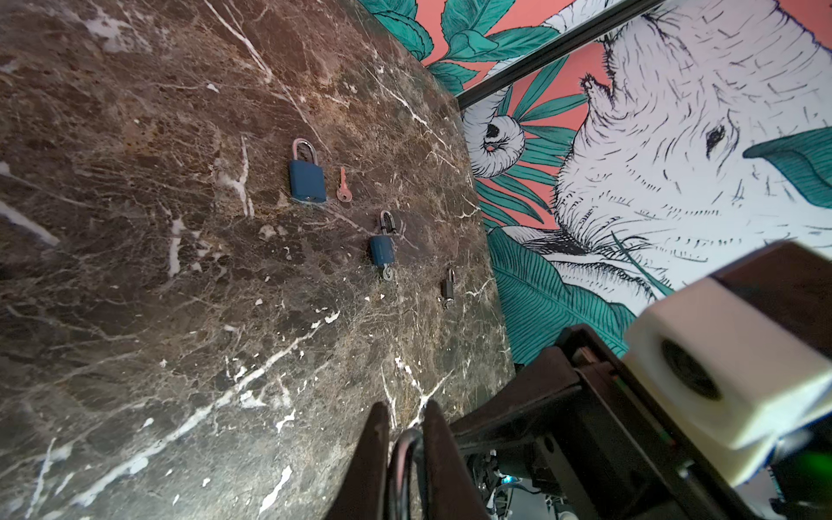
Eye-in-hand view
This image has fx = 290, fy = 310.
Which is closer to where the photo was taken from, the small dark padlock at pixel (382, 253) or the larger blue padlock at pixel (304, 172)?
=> The larger blue padlock.
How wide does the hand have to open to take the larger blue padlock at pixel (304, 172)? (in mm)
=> 34 mm.
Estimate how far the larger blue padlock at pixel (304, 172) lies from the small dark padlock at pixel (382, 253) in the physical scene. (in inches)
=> 5.2 in.
